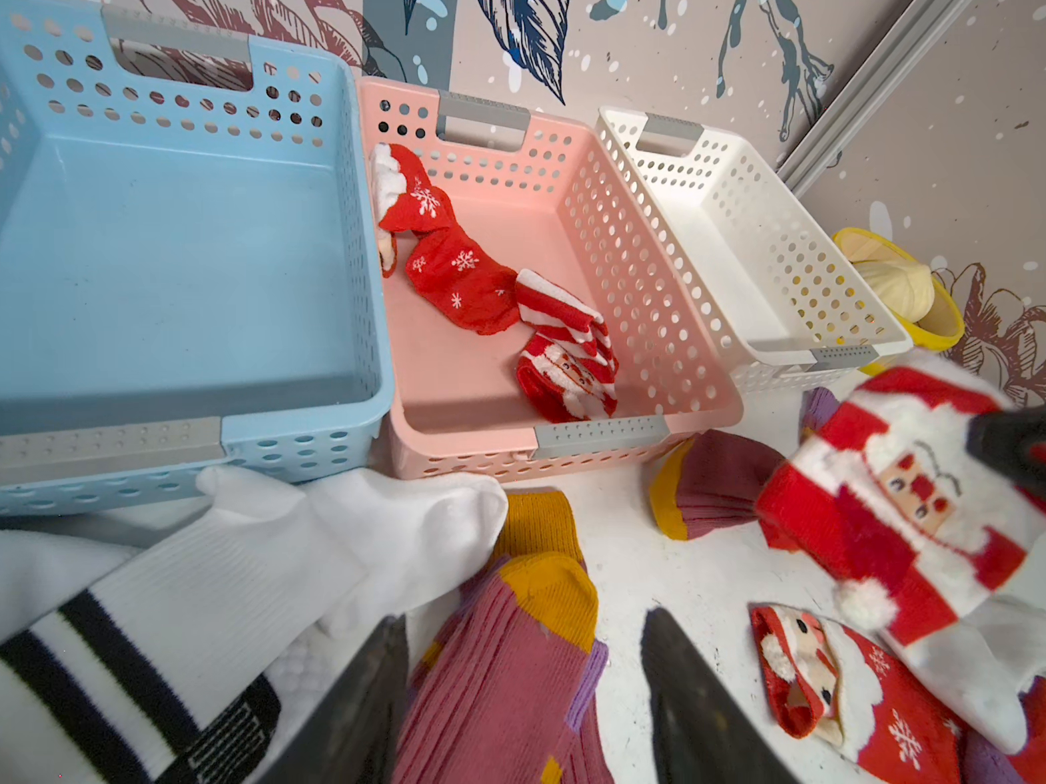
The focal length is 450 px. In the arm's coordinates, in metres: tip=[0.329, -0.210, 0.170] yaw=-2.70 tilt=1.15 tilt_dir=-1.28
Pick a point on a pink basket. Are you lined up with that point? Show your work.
Pink basket: at (543, 199)
Spot straight below the gripper: (421, 690)
Gap right in the picture ≈ 0.072 m
Gap up in the picture ≈ 0.389 m
Picture right, in the arm's axes = (cos(yaw), sin(yaw)) = (cos(-2.70), sin(-2.70)) = (-0.904, -0.427)
Picture up, in the arm's axes = (-sin(yaw), cos(yaw)) = (0.427, -0.904)
Move = gap right × picture right + gap up × picture up = 0.072 × (-0.904, -0.427) + 0.389 × (0.427, -0.904) = (0.101, -0.382) m
Goal = tip + move = (0.329, -0.210) + (0.101, -0.382) = (0.430, -0.592) m
Length of the move = √(0.101² + (-0.382)²) = 0.395 m
Lined up (within 0.02 m)? 0.395 ≥ 0.02, so no
